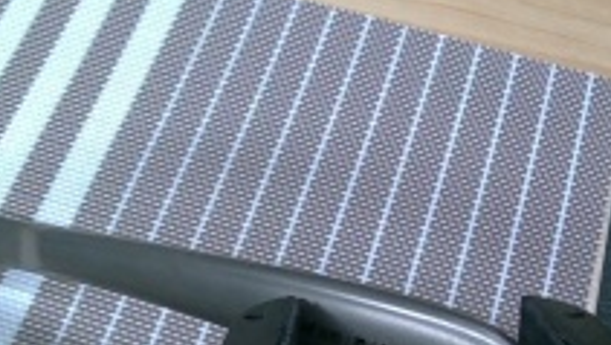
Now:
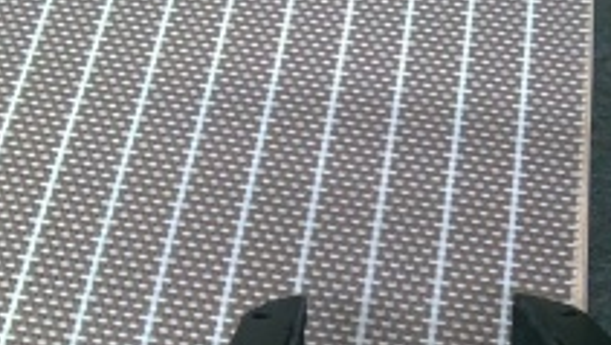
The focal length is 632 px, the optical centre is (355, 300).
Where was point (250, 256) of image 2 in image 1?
[381, 266]
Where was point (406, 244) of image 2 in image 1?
[482, 272]
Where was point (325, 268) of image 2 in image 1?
[428, 280]
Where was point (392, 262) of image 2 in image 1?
[471, 282]
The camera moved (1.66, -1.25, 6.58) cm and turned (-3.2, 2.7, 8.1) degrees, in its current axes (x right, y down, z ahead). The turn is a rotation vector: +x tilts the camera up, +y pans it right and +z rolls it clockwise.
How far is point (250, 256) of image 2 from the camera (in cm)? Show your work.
Match in image 1: (381, 266)
Lens distortion: small
Corrected for the turn = (381, 266) rotated by (3.2, -2.7, -8.1) degrees = (344, 229)
Shift in x = 344 - 250 = 94 px
Pixels from centre = 344 - 355 = -11 px
Depth = (focal length * move right - pixels from centre * move ahead) / shift = (632 * 1.66 - (-11) * 6.58) / 94 = (1049.12 - (-72.38)) / 94 = 1121.5 / 94 = 11.9 cm
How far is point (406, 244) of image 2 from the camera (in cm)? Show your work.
Match in image 1: (482, 272)
Lens distortion: small
Corrected for the turn = (482, 272) rotated by (3.2, -2.7, -8.1) degrees = (444, 221)
Shift in x = 444 - 406 = 38 px
Pixels from centre = 444 - 355 = 89 px
Depth = (focal length * move right - pixels from centre * move ahead) / shift = (632 * 1.66 - 89 * 6.58) / 38 = (1049.12 - 585.62) / 38 = 463.5 / 38 = 12.2 cm
